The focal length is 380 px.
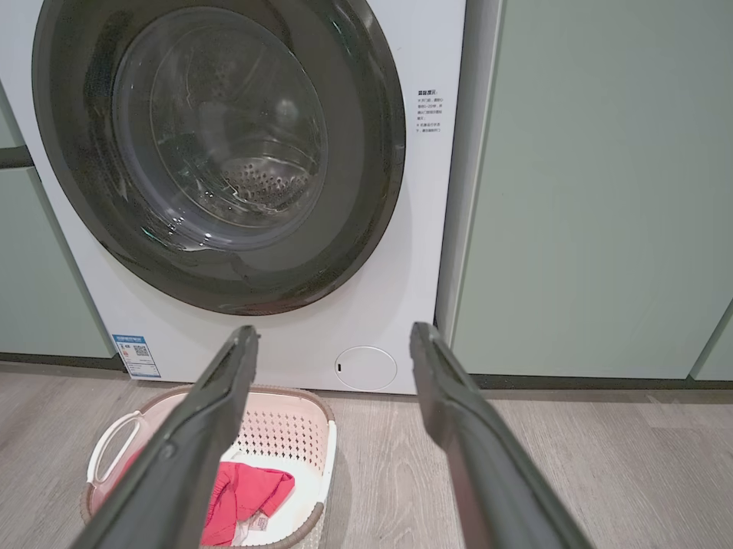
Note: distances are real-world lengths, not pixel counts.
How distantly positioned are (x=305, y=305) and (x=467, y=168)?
0.294m

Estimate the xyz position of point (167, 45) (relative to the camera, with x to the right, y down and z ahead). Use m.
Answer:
(-0.247, -0.287, 0.438)

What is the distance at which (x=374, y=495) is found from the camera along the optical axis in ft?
1.858

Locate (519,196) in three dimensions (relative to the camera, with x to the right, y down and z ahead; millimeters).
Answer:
(201, -103, 514)

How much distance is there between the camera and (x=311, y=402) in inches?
21.06

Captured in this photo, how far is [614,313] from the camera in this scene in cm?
61.2

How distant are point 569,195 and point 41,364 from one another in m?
1.124

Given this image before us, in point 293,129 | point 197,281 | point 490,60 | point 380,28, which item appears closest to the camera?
point 380,28

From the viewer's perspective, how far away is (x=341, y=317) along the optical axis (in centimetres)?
62.1

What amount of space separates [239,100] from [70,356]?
638 mm

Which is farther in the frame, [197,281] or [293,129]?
[197,281]

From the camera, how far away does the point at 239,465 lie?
1.801ft

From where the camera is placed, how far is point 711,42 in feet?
1.397

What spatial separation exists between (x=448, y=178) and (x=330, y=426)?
14.62 inches

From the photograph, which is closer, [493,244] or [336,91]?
[336,91]

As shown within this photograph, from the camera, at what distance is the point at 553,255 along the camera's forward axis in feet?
1.834

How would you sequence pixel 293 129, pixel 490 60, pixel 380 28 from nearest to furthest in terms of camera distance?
pixel 380 28 < pixel 490 60 < pixel 293 129

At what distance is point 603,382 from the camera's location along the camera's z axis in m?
0.709

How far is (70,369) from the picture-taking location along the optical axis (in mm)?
791

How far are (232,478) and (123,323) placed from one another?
349 mm

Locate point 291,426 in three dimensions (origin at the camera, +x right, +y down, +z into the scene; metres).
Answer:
(-0.115, 0.234, 0.566)

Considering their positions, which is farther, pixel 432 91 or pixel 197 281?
pixel 197 281

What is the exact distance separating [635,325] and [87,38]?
0.866 metres
